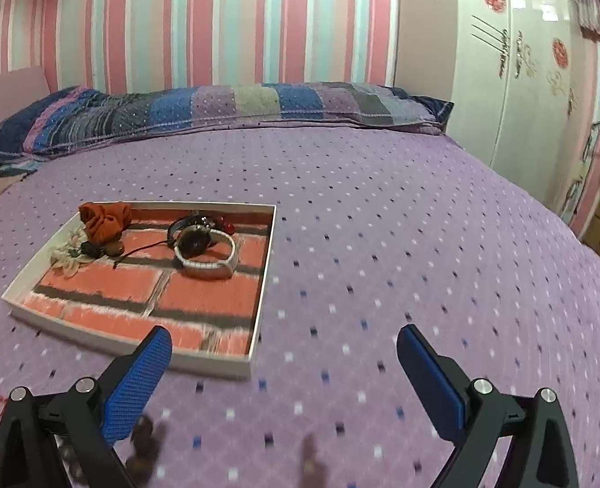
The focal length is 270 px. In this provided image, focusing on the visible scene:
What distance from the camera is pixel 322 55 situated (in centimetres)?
135.1

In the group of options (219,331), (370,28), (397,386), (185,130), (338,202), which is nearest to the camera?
(397,386)

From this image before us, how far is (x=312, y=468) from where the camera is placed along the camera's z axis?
14.5 cm

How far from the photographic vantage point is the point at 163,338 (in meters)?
0.099

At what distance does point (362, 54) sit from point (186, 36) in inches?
41.06

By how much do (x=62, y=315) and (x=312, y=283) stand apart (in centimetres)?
30.2

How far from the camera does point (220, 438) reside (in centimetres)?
15.8

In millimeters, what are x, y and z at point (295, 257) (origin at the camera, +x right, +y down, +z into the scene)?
(-6, 17, 345)

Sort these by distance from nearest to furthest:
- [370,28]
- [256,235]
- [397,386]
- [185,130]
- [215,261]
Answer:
1. [397,386]
2. [215,261]
3. [256,235]
4. [185,130]
5. [370,28]

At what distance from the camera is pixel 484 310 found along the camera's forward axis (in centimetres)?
27.7

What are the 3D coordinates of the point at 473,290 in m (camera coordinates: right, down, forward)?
(0.229, 0.059, 0.307)

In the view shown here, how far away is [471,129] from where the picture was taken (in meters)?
1.126

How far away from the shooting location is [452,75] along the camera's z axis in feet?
3.187

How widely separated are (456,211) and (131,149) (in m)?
0.935

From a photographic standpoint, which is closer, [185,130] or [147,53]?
[185,130]

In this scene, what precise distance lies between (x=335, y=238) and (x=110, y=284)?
304 millimetres

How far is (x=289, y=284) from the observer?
1.003 feet

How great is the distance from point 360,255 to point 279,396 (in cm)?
21.6

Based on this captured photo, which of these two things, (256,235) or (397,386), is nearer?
(397,386)

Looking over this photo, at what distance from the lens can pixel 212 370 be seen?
194mm

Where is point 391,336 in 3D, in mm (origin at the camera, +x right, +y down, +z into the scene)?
(91, 90, 251)

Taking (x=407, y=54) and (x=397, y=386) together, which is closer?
(x=397, y=386)

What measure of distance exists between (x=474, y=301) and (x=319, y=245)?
0.724ft
